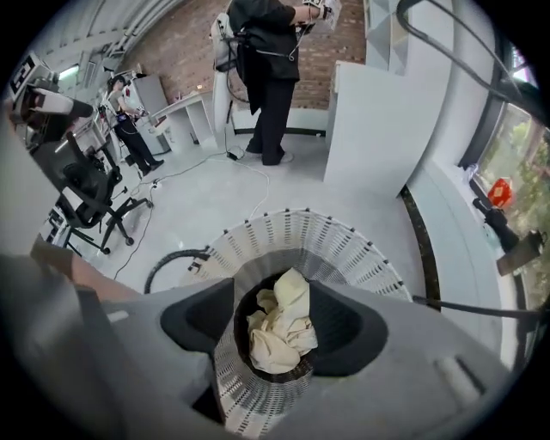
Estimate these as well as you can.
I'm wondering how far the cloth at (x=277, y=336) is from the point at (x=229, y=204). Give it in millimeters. Best guess: 759 millimeters.
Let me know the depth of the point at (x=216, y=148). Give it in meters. That's 1.552 meters.
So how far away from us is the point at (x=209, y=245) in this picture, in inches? 8.0 inches or so.
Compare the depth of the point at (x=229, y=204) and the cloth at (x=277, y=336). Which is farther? I think the point at (x=229, y=204).
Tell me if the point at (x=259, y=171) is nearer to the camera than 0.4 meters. no
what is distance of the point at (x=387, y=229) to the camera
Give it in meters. It's about 0.607 meters away.
